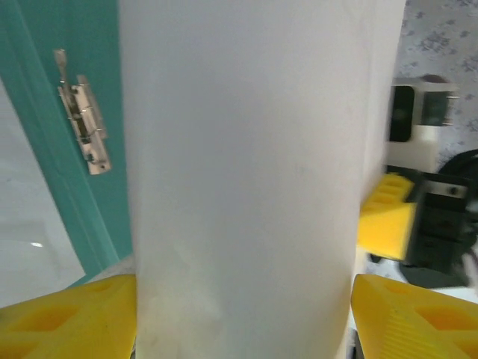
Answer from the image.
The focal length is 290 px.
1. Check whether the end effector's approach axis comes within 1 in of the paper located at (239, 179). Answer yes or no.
No
